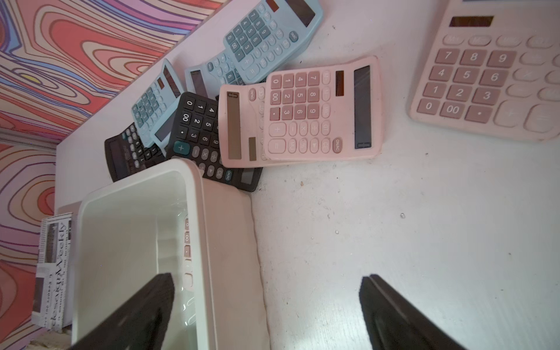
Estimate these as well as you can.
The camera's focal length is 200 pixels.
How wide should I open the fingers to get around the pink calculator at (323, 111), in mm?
147 millimetres
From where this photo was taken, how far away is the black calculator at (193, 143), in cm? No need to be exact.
31 centimetres
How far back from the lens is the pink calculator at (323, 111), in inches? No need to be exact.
10 inches
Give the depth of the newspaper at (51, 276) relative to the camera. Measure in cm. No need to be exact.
49 centimetres
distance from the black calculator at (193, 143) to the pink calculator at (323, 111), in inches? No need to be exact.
8 inches
